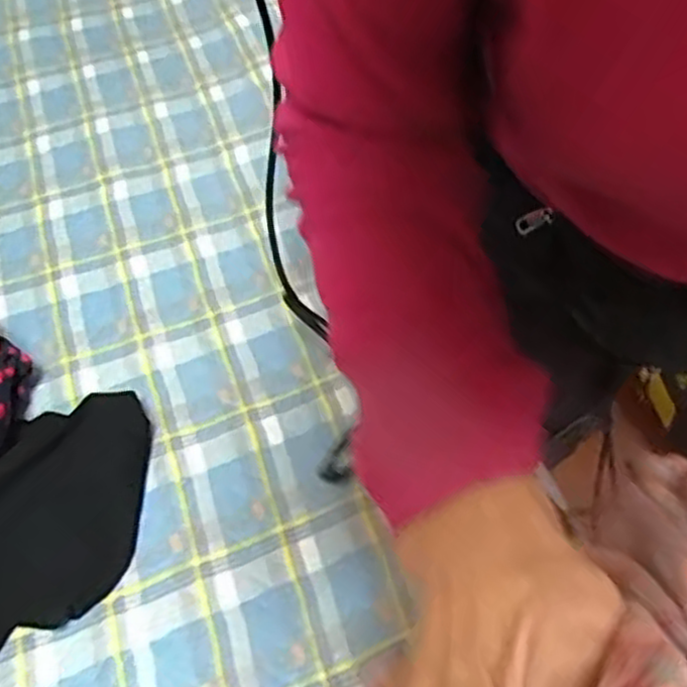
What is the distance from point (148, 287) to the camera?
737mm

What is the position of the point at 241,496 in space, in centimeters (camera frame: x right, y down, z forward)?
(-8.0, 11.7, 61.7)

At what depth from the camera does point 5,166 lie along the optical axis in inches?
32.76

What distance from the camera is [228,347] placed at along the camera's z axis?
696 millimetres

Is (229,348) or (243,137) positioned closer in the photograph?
(229,348)

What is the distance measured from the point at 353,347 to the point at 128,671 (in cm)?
36.6

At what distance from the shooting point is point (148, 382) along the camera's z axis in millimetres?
678

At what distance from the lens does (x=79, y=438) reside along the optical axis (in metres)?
0.620

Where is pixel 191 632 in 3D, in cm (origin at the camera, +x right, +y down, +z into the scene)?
(-10.8, 20.0, 56.9)

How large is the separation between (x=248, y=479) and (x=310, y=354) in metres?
0.126

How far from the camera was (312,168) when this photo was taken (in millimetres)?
341

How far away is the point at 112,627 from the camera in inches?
22.70

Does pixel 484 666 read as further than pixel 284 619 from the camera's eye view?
No

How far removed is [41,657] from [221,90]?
0.604m

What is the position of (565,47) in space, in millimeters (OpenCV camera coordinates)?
(79, -106, 263)

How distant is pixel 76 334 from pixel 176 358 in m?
0.096

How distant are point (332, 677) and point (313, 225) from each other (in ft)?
1.139

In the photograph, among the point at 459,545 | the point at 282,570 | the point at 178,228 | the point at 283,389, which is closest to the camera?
the point at 459,545

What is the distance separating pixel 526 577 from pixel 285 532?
0.388 metres

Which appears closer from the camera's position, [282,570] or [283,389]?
[282,570]

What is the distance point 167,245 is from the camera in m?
0.758

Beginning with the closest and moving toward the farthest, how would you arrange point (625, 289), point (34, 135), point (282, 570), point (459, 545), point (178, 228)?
point (459, 545) < point (625, 289) < point (282, 570) < point (178, 228) < point (34, 135)

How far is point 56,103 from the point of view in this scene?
880 mm
